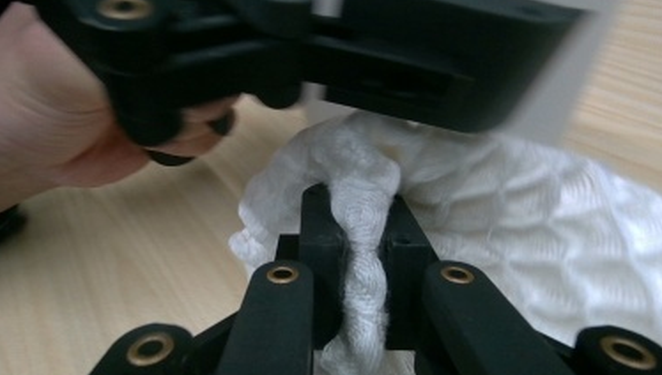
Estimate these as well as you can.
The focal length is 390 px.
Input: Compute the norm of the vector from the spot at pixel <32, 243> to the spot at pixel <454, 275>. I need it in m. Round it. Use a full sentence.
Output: The 3D distance between the spot at pixel <32, 243> and the spot at pixel <454, 275> comes to 0.20m.
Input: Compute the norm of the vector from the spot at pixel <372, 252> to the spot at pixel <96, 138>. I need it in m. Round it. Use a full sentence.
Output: The 3D distance between the spot at pixel <372, 252> and the spot at pixel <96, 138> comes to 0.10m.
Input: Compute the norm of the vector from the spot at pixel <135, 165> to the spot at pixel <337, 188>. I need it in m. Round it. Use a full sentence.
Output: The 3D distance between the spot at pixel <135, 165> and the spot at pixel <337, 188> comes to 0.11m.
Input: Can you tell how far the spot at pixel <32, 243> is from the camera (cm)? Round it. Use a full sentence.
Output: Seen from the camera, the spot at pixel <32, 243> lies at a depth of 18cm.
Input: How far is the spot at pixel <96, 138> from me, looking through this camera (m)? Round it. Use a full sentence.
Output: Looking through the camera, the spot at pixel <96, 138> is about 0.13m away.
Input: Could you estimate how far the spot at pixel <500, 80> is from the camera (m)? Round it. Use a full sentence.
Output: The camera sees the spot at pixel <500, 80> at a depth of 0.06m.
